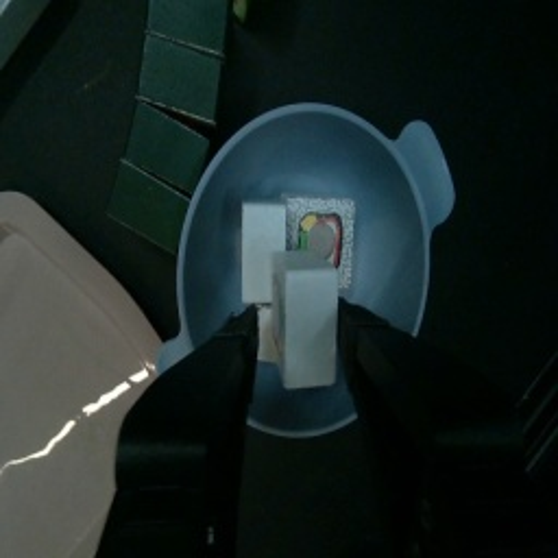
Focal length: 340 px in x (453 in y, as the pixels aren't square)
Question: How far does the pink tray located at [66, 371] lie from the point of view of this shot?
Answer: The depth is 20.4 centimeters.

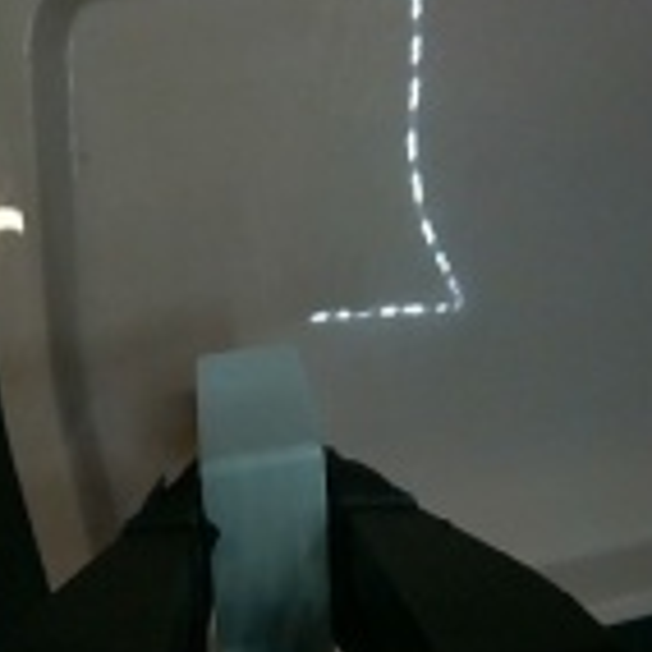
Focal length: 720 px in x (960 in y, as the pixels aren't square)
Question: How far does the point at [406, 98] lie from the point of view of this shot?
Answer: The depth is 17.5 centimeters.

